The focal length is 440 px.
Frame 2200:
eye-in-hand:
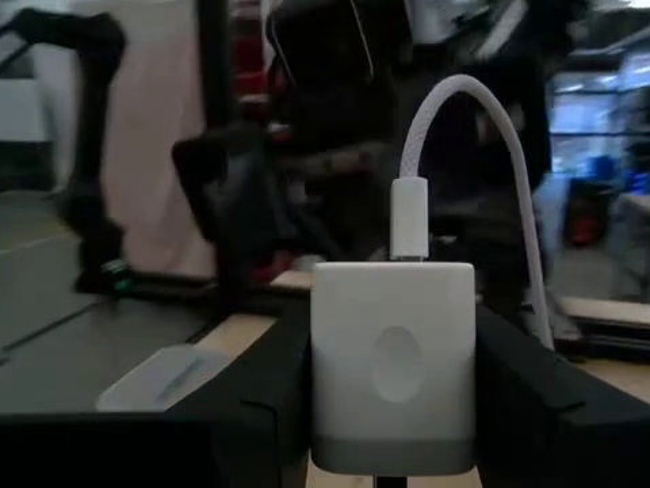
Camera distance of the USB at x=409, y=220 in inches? 3.7 inches
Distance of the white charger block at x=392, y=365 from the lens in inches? 3.2 inches
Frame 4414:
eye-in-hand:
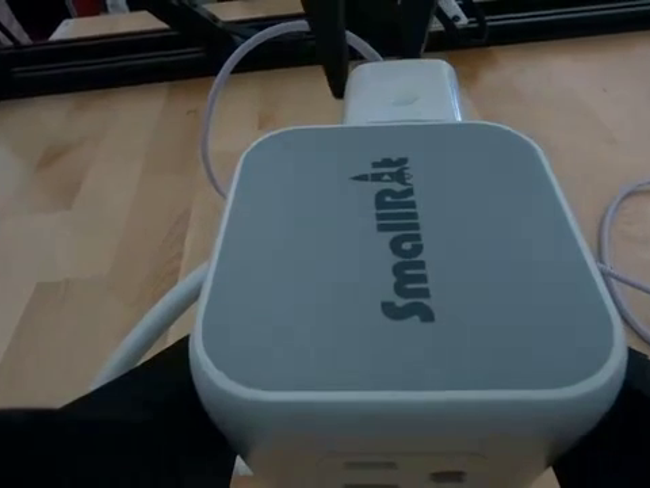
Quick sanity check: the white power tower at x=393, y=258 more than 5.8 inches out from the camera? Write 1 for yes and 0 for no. 0
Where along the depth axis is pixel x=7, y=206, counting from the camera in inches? 12.3 inches
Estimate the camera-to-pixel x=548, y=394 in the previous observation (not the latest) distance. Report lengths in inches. 2.4 inches
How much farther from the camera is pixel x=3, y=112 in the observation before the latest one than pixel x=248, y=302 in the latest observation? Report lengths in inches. 168.9 inches
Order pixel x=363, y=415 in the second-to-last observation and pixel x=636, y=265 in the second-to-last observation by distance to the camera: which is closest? pixel x=363, y=415 in the second-to-last observation
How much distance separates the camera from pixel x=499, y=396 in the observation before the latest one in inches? 2.9 inches
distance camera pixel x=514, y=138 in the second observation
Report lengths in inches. 3.2 inches
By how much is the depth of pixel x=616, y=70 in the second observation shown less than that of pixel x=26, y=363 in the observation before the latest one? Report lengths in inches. 67.4 inches
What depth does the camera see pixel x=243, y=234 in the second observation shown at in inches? 2.9 inches
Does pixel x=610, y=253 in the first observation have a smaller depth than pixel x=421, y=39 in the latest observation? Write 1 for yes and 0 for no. 0
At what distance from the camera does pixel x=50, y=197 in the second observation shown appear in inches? 12.4 inches
